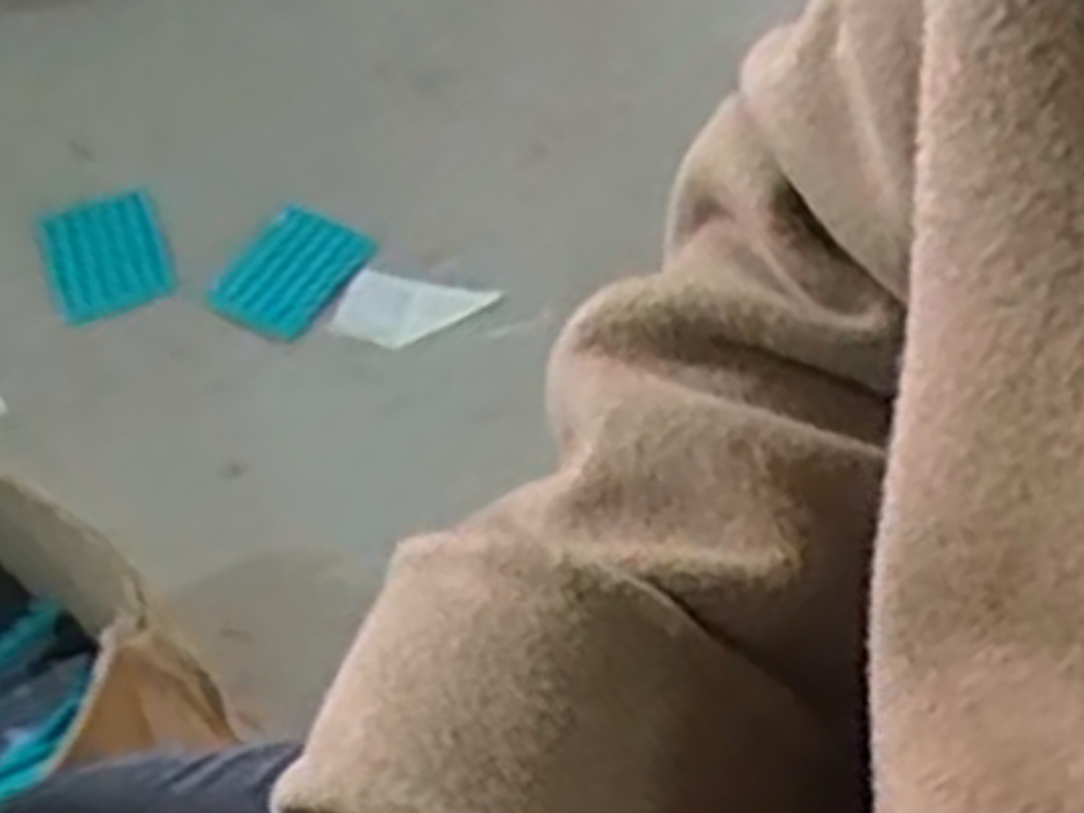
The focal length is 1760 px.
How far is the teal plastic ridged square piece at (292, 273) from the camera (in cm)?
149.9
